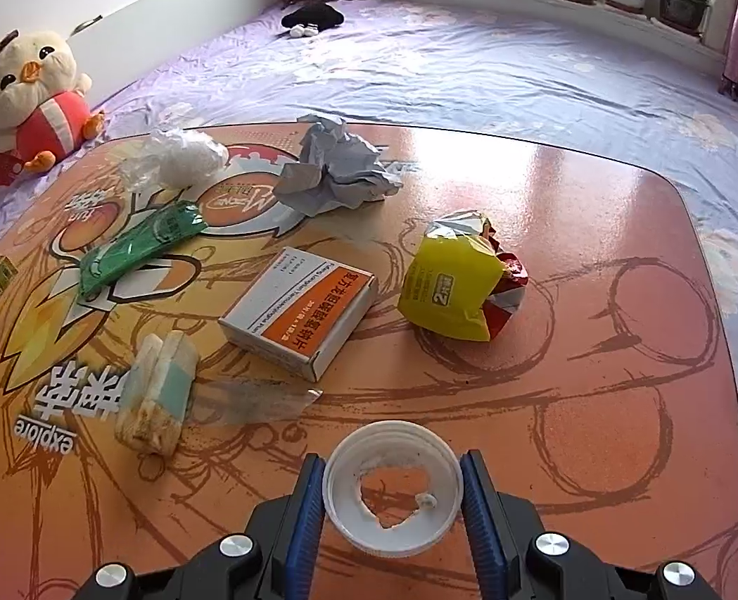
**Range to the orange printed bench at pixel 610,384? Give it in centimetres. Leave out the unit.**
15.4

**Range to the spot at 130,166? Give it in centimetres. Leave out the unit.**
26.9

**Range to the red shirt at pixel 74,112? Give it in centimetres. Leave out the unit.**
92.3

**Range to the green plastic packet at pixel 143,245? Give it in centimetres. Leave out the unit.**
23.7

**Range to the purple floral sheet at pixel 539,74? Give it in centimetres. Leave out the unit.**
100.5

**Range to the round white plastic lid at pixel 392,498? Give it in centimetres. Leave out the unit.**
13.5

